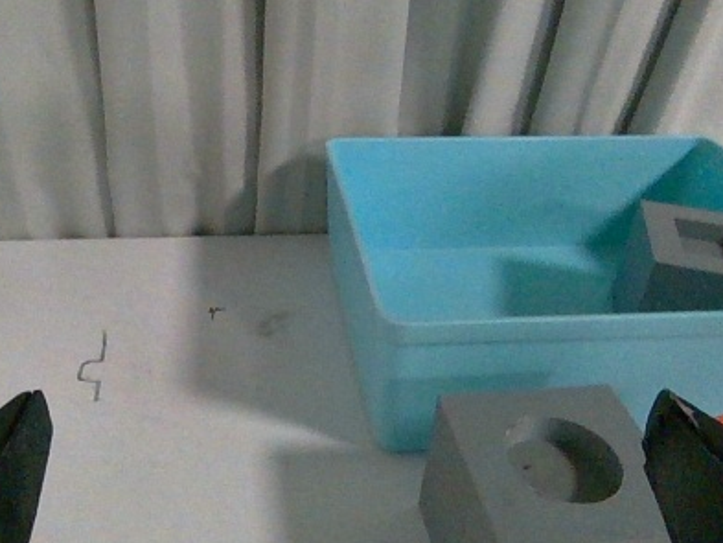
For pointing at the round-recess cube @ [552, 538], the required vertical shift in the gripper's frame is down.
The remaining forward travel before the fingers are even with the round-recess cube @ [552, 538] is 11.2cm.
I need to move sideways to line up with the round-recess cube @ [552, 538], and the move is 10.3cm right.
